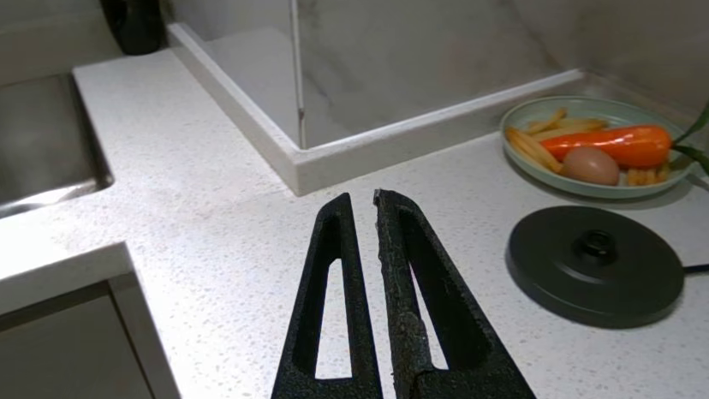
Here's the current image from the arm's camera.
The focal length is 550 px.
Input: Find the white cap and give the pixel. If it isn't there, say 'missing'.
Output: missing
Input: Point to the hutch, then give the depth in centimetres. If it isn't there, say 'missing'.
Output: missing
